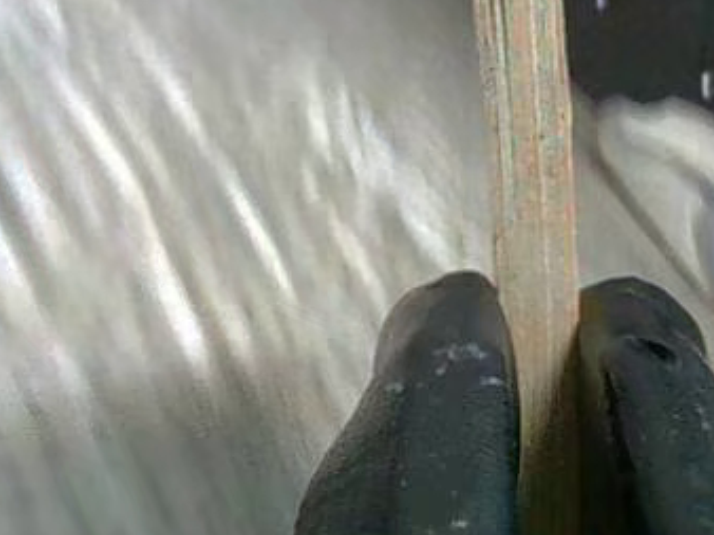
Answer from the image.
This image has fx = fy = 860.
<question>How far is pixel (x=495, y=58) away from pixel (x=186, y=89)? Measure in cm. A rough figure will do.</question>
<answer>The distance is about 46 cm.</answer>
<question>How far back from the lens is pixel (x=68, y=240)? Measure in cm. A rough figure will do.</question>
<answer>Somewhere near 37 cm.</answer>
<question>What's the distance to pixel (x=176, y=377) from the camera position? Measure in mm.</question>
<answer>I'd estimate 341 mm.</answer>
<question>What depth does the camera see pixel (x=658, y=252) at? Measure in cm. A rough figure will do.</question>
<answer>The camera is 100 cm from pixel (x=658, y=252).</answer>
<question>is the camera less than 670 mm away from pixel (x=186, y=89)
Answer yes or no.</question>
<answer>yes</answer>
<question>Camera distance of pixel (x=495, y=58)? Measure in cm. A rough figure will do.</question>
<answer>I'd estimate 9 cm.</answer>
